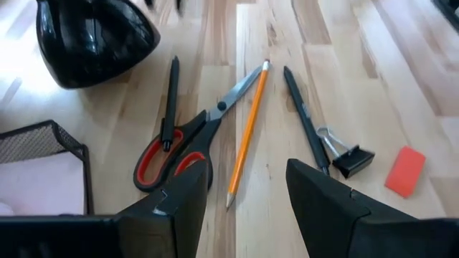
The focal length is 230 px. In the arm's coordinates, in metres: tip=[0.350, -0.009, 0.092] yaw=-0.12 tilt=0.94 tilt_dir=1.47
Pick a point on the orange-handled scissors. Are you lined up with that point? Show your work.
Orange-handled scissors: pixel (180, 146)
Where the gripper would land if lowered straight down: (245, 223)
Gap right in the image ~ -0.063 m
Gap up in the image ~ 0.070 m
Image right, in the arm's axes = (cos(yaw), sin(yaw)) = (cos(-0.12), sin(-0.12)) = (0.993, -0.120)
Image up, in the arm's axes = (-sin(yaw), cos(yaw)) = (0.120, 0.993)
Move = gap right * image right + gap up * image up = -0.063 * (0.993, -0.120) + 0.070 * (0.120, 0.993) = (-0.054, 0.077) m
New position = tip + move = (0.350, -0.009) + (-0.054, 0.077) = (0.296, 0.068) m
Length of the move = sqrt((-0.054)**2 + 0.077**2) = 0.094 m
Lined up (within 0.02 m)? 0.094 >= 0.02, so no
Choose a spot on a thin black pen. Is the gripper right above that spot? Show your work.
Thin black pen: pixel (170, 101)
Where the gripper would land if lowered straight down: (245, 223)
Gap right in the image ~ -0.081 m
Gap up in the image ~ 0.127 m
Image right, in the arm's axes = (cos(yaw), sin(yaw)) = (cos(-0.12), sin(-0.12)) = (0.993, -0.120)
Image up, in the arm's axes = (-sin(yaw), cos(yaw)) = (0.120, 0.993)
Move = gap right * image right + gap up * image up = -0.081 * (0.993, -0.120) + 0.127 * (0.120, 0.993) = (-0.065, 0.136) m
New position = tip + move = (0.350, -0.009) + (-0.065, 0.136) = (0.285, 0.127) m
Length of the move = sqrt((-0.065)**2 + 0.136**2) = 0.151 m
Lined up (within 0.02 m)? 0.151 >= 0.02, so no
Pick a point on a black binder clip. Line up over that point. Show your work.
Black binder clip: pixel (348, 157)
Where the gripper would land if lowered straight down: (245, 223)
Gap right in the image ~ 0.100 m
Gap up in the image ~ 0.058 m
Image right, in the arm's axes = (cos(yaw), sin(yaw)) = (cos(-0.12), sin(-0.12)) = (0.993, -0.120)
Image up, in the arm's axes = (-sin(yaw), cos(yaw)) = (0.120, 0.993)
Move = gap right * image right + gap up * image up = 0.100 * (0.993, -0.120) + 0.058 * (0.120, 0.993) = (0.106, 0.046) m
New position = tip + move = (0.350, -0.009) + (0.106, 0.046) = (0.456, 0.037) m
Length of the move = sqrt(0.106**2 + 0.046**2) = 0.116 m
Already lined up (within 0.02 m)? 0.116 >= 0.02, so no
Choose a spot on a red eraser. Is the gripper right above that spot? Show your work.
Red eraser: pixel (405, 172)
Where the gripper would land if lowered straight down: (245, 223)
Gap right in the image ~ 0.151 m
Gap up in the image ~ 0.043 m
Image right, in the arm's axes = (cos(yaw), sin(yaw)) = (cos(-0.12), sin(-0.12)) = (0.993, -0.120)
Image up, in the arm's axes = (-sin(yaw), cos(yaw)) = (0.120, 0.993)
Move = gap right * image right + gap up * image up = 0.151 * (0.993, -0.120) + 0.043 * (0.120, 0.993) = (0.155, 0.025) m
New position = tip + move = (0.350, -0.009) + (0.155, 0.025) = (0.505, 0.016) m
Length of the move = sqrt(0.155**2 + 0.025**2) = 0.157 m
Lined up (within 0.02 m)? 0.157 >= 0.02, so no
